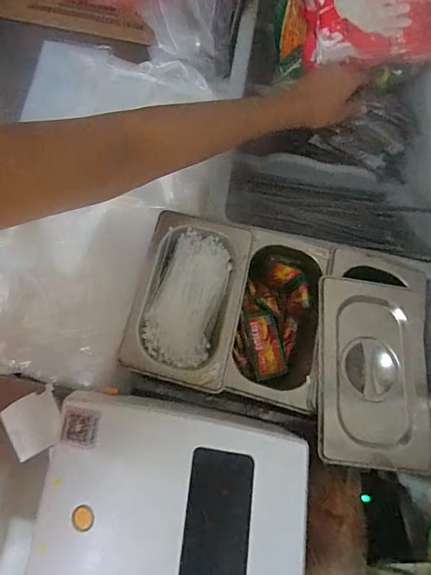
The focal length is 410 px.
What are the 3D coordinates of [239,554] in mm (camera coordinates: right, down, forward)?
(13, 193, 350)

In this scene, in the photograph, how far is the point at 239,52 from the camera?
0.57 m

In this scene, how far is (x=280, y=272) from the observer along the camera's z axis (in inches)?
20.16

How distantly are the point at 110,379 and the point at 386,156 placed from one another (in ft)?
1.48

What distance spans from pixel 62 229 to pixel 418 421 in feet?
1.46

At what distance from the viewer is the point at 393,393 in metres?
0.46

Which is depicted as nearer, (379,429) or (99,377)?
(379,429)

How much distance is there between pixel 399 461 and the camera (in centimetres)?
44.8

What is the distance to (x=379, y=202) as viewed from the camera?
1.833 ft

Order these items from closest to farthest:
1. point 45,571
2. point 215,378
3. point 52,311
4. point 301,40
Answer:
1. point 45,571
2. point 215,378
3. point 52,311
4. point 301,40

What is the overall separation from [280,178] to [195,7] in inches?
10.44

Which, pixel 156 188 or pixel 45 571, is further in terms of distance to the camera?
pixel 156 188

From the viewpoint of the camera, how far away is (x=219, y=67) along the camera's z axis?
55.4cm

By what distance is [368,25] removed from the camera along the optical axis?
516 millimetres

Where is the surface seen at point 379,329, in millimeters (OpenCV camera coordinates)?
(167, 35, 474)

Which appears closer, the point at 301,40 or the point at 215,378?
the point at 215,378

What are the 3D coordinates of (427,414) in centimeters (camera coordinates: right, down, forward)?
(20.7, 11.9, 47.5)

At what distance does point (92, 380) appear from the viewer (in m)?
0.49

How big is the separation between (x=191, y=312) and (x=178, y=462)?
0.530ft

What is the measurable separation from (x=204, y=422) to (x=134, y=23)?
60.1 centimetres

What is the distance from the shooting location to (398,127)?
21.69 inches

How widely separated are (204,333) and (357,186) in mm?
287

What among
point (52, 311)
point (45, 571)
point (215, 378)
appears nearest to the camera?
point (45, 571)
